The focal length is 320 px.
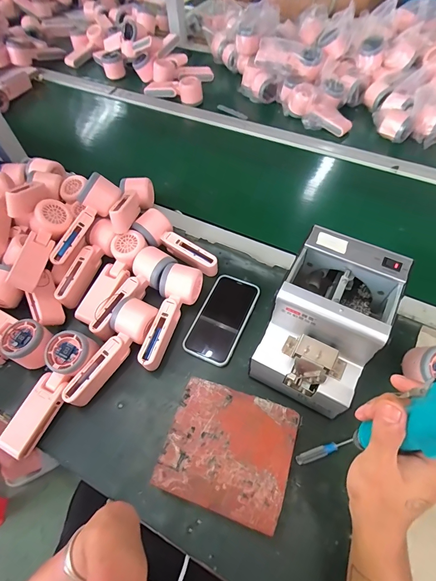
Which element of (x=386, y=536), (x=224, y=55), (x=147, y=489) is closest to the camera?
(x=386, y=536)

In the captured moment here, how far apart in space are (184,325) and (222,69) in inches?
33.87

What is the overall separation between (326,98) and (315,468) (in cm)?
78.2

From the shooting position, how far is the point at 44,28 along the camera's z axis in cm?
102.1

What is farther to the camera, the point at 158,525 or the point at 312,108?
the point at 312,108

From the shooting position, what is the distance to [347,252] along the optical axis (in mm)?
386

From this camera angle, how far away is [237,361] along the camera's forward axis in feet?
1.55

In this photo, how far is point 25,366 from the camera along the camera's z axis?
466mm

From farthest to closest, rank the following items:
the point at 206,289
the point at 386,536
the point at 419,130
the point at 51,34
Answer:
the point at 51,34, the point at 419,130, the point at 206,289, the point at 386,536

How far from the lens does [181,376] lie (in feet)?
1.52

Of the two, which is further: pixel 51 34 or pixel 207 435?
pixel 51 34

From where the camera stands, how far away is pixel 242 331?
0.49 metres

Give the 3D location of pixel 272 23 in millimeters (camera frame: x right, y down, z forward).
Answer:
(146, -711, 855)

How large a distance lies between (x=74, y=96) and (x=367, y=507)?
1299 mm

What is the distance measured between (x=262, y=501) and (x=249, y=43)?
3.286 ft

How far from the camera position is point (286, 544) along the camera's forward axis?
1.171 ft

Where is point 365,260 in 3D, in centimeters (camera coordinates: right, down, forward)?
(17.4, -3.5, 37.9)

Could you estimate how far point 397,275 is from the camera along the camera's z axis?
1.205 feet

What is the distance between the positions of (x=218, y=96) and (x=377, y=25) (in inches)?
17.37

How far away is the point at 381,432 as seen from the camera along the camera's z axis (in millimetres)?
257

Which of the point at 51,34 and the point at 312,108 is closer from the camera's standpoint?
the point at 312,108

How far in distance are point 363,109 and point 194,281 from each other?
686 millimetres

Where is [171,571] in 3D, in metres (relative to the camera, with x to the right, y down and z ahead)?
(-0.065, 0.395, 0.451)
